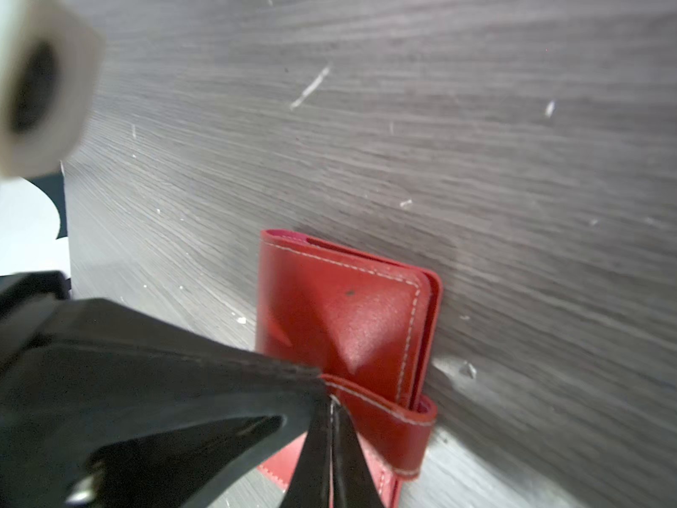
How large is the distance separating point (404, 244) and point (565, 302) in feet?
0.148

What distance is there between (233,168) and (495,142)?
12.0 cm

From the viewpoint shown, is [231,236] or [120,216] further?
[120,216]

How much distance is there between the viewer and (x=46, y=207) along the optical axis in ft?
1.392

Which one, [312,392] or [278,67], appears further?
[278,67]

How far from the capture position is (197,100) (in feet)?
0.519

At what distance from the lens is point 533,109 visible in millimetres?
71

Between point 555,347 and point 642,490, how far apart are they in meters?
0.034

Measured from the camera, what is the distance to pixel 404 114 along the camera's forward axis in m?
0.090

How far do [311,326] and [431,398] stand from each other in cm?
4.7

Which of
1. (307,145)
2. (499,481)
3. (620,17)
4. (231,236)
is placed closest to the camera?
(620,17)

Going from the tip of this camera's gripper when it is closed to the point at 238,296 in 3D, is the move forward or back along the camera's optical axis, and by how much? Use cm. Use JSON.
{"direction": "forward", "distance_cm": 6.4}

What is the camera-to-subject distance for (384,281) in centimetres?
8.4

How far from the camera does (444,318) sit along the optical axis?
0.301ft

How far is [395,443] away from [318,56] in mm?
127

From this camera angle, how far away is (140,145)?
0.694ft

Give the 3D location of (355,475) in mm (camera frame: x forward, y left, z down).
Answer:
(65, -4, 48)

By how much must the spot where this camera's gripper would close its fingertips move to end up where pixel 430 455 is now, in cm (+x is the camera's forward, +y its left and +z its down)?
(0.6, -3.2, 1.6)

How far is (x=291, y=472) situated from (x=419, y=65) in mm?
148

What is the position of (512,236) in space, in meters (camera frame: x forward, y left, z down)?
(0.077, -0.047, -0.004)

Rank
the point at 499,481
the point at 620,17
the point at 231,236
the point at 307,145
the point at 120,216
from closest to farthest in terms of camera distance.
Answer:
the point at 620,17, the point at 499,481, the point at 307,145, the point at 231,236, the point at 120,216

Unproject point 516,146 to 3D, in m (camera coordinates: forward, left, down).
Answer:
(0.074, -0.046, -0.026)

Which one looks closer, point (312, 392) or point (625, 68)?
point (625, 68)

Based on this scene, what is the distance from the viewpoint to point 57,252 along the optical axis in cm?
44.8

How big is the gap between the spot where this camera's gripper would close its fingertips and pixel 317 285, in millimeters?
42

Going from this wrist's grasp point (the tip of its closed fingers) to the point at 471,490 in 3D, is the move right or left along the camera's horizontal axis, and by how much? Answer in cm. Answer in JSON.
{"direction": "right", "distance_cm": 4.3}

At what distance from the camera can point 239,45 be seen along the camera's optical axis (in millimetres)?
133
